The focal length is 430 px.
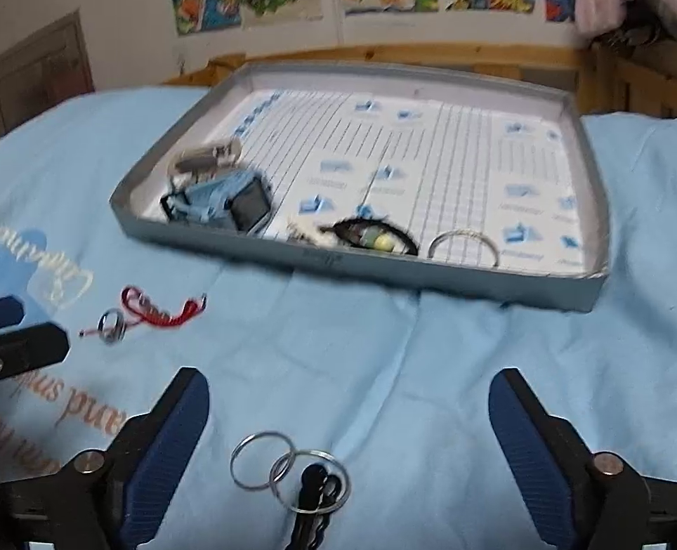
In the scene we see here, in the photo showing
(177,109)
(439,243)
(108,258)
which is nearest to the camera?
(439,243)

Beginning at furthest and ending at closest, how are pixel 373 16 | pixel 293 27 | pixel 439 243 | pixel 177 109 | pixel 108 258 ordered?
pixel 293 27, pixel 373 16, pixel 177 109, pixel 108 258, pixel 439 243

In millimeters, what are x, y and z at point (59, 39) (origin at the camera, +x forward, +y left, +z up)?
(1296, 1148, 945)

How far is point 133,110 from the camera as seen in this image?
410 mm

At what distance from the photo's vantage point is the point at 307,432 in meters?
0.175

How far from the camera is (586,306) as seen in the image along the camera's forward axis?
216 mm

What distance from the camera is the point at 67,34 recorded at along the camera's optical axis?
1.275 metres

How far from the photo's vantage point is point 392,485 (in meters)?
0.149

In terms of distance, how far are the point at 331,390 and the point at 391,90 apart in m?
0.331

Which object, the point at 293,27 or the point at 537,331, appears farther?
the point at 293,27

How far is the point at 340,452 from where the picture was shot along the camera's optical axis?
0.165m

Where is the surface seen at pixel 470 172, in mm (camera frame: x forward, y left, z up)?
(320, -103, 80)

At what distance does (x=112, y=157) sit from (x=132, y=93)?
129 millimetres

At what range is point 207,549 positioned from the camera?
134 millimetres

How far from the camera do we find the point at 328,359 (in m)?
0.215

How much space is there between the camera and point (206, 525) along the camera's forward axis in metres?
0.142

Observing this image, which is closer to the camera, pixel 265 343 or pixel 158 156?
pixel 265 343

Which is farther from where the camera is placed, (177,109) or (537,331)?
(177,109)

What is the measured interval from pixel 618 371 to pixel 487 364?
0.212 ft

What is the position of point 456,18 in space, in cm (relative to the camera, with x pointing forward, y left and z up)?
(95.4, -30.5, 66.5)

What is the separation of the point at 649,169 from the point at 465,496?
0.301 metres

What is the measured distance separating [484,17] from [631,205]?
3.051ft

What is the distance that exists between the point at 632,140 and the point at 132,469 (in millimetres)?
427
